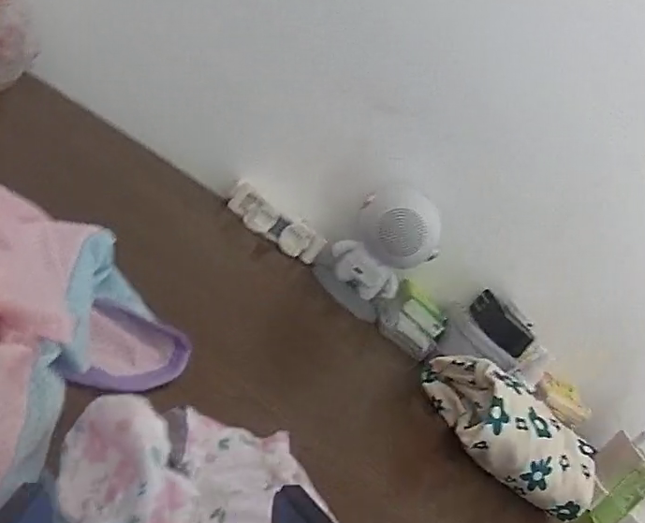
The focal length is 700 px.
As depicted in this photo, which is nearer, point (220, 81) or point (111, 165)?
point (111, 165)

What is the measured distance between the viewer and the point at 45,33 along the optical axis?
0.653 meters

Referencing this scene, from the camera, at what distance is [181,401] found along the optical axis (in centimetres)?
34.7

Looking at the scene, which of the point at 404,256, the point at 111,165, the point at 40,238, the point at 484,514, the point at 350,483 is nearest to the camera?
the point at 40,238

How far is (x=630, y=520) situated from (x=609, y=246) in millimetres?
314

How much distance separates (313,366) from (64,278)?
0.235m

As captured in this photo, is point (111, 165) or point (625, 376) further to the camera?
point (625, 376)

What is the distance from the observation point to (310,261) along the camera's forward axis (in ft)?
2.336

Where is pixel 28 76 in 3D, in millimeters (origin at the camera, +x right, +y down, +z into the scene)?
(-283, -191, 633)

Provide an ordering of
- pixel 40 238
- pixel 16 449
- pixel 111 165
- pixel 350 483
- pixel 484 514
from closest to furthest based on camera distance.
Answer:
pixel 16 449, pixel 40 238, pixel 350 483, pixel 484 514, pixel 111 165

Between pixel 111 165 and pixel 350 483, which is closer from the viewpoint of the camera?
pixel 350 483

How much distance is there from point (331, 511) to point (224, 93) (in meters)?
0.458

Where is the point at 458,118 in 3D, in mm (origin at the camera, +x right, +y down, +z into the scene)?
(145, -149, 709)

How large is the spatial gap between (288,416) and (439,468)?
16.4 cm

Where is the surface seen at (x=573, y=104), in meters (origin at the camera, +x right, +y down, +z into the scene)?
(0.276, -0.171, 0.707)

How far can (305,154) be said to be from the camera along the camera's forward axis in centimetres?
71.3

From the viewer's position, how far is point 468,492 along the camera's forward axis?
521 mm

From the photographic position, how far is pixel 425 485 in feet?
1.562

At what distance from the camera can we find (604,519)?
708 mm

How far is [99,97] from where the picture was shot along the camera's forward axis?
2.229 ft

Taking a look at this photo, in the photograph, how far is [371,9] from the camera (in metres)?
0.670

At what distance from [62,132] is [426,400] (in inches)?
15.72

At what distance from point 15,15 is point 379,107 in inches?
14.28
